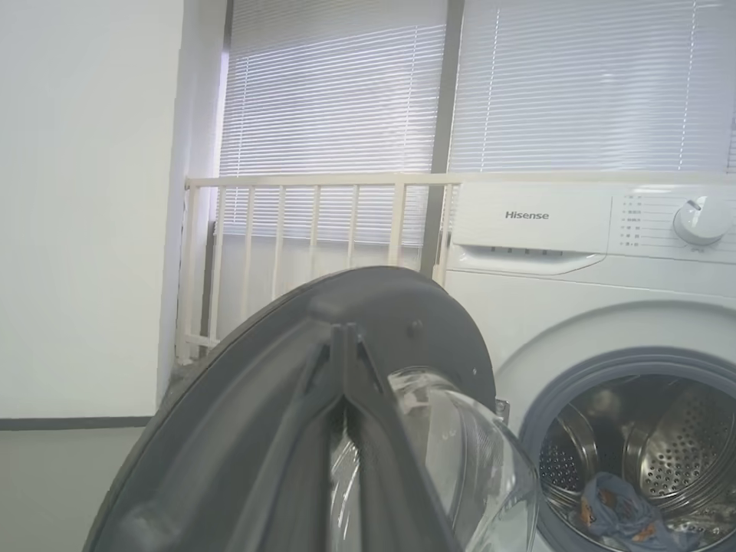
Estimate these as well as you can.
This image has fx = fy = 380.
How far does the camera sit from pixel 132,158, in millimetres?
It's about 1156 mm away.
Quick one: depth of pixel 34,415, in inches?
Looks like 44 in.
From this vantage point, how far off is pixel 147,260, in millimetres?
The camera is 1224 mm from pixel 147,260.
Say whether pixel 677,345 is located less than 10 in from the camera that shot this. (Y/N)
N
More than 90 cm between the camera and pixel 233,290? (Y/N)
Y
